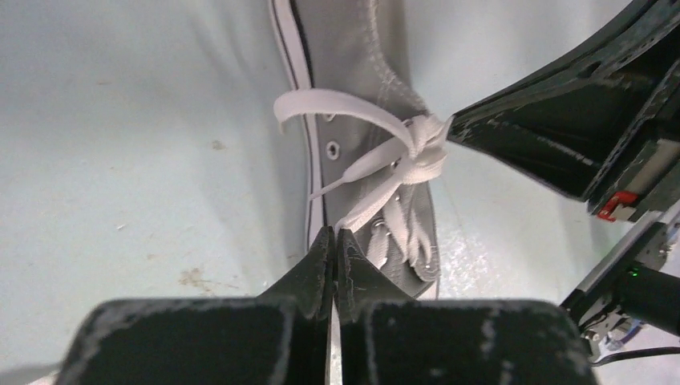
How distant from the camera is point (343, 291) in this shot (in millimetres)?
81

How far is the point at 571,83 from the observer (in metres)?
0.14

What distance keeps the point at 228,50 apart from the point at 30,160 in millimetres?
96

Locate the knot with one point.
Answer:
(426, 144)

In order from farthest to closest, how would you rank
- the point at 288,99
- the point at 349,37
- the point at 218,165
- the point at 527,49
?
1. the point at 527,49
2. the point at 218,165
3. the point at 288,99
4. the point at 349,37

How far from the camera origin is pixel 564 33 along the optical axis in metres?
0.29

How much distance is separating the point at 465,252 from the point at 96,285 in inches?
9.78

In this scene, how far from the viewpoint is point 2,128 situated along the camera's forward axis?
0.443ft

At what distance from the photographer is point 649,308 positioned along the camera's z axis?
379 mm

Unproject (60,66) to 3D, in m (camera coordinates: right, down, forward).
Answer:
(-0.115, -0.052, 0.139)

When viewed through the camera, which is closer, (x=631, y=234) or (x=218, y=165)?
(x=218, y=165)

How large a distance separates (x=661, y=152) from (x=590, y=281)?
329mm

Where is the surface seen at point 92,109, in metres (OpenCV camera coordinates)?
(-0.108, -0.036, 0.147)

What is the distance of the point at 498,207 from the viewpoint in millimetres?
291

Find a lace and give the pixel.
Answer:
(377, 196)

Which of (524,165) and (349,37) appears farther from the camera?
(524,165)

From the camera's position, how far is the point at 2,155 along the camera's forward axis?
0.447 feet

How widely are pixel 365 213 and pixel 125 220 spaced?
0.11 m

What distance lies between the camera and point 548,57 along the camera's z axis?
0.28 m
